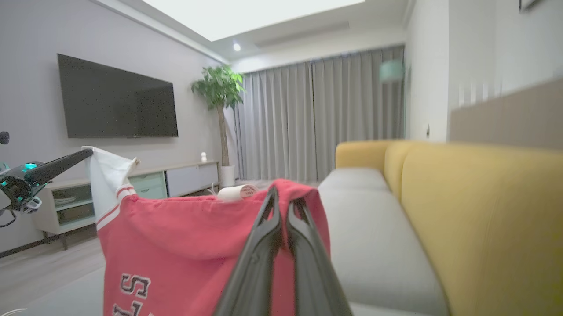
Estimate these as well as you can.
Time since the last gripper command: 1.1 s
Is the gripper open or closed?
The gripper looks nearly closed, with its fingertips close together.

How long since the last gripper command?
1.1 s

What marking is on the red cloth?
Dark letters with white outlines

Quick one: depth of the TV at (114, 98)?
The TV at (114, 98) sits about 7.0 feet away.

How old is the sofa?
I can't tell the sofa's age from the photo.

